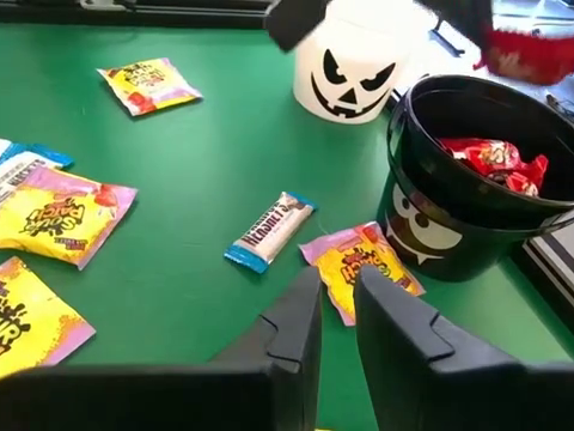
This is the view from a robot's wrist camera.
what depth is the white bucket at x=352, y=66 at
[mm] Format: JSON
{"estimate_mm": 386}
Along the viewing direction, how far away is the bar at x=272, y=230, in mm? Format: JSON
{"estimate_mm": 315}
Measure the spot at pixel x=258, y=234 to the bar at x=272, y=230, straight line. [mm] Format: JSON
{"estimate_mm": 11}
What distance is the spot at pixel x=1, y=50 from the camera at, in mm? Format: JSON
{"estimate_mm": 422}
